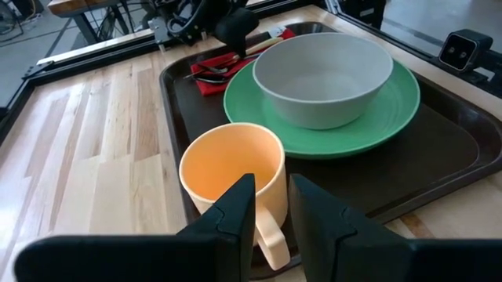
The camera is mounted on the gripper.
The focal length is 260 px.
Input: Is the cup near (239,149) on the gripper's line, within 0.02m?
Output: nope
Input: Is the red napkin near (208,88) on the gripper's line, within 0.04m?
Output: nope
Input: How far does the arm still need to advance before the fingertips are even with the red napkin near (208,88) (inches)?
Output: 14.2in or so.
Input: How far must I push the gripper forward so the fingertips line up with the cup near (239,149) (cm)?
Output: It's 13.6cm.
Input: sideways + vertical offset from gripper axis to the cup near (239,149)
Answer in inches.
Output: The gripper should go 0.9in to the left and 1.4in down.
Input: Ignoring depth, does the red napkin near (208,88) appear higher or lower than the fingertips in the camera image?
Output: The red napkin near (208,88) is higher in the camera image.
